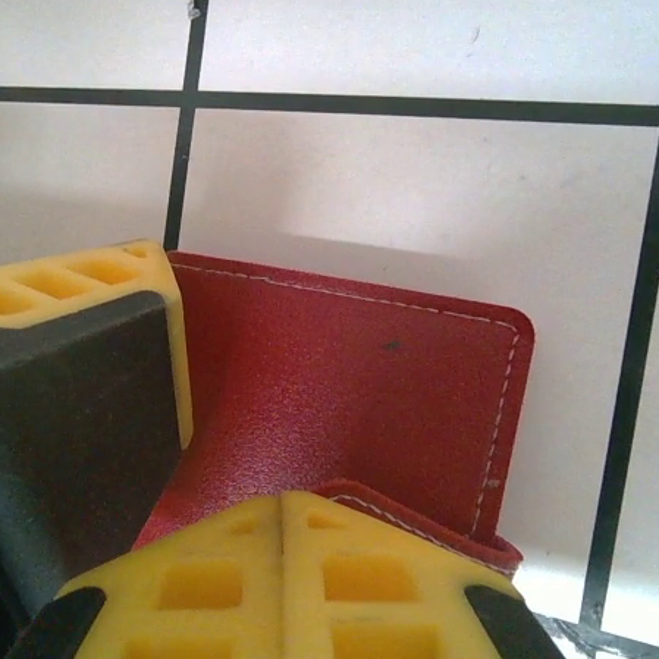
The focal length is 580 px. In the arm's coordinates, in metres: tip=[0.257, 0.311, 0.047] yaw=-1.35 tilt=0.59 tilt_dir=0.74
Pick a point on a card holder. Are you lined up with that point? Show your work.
Card holder: at (366, 373)
Going straight down, the gripper lands at: (320, 487)
Error right in the image ≈ 0.010 m
Error up in the image ≈ 0.022 m
Image right, in the arm's axes = (cos(yaw), sin(yaw)) = (cos(-1.35), sin(-1.35)) = (0.219, -0.976)
Image up, in the arm's axes = (-sin(yaw), cos(yaw)) = (0.976, 0.219)
Move = error right * image right + error up * image up = 0.010 * (0.219, -0.976) + 0.022 * (0.976, 0.219) = (0.024, -0.005) m
New position = tip + move = (0.257, 0.311) + (0.024, -0.005) = (0.281, 0.306) m
Length of the move = sqrt(0.024^2 + (-0.005)^2) = 0.025 m
Lined up (within 0.02 m)? 0.025 >= 0.02, so no
